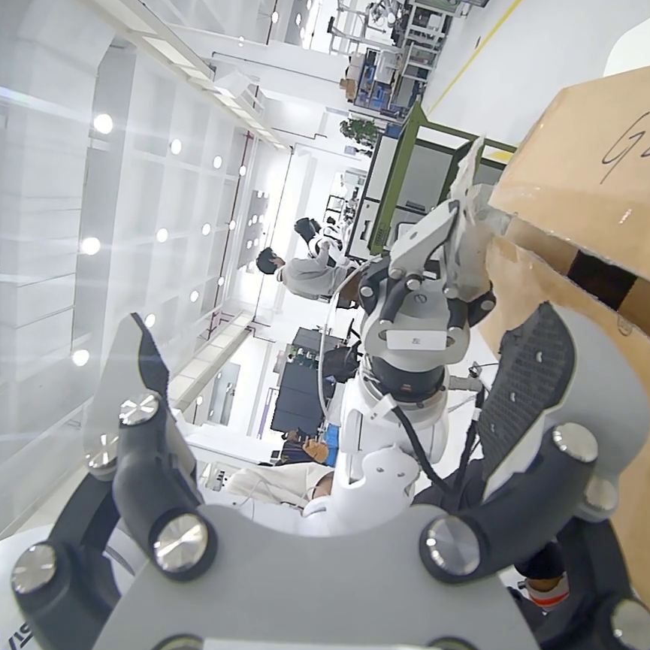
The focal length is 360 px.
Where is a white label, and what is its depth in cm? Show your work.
Pixel: (397, 340)
Edge pixels: (386, 339), (445, 341)
Size in pixels = sqrt((445 - 386)^2 + (341 - 339)^2) = 59 px
Actual size ≈ 4.0 cm
Distance from the camera = focal length * actual size / size in pixels = 360 * 4.0 / 59 = 24.4 cm
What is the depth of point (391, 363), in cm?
25.6
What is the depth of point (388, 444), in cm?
32.1
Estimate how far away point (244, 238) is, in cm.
649.9
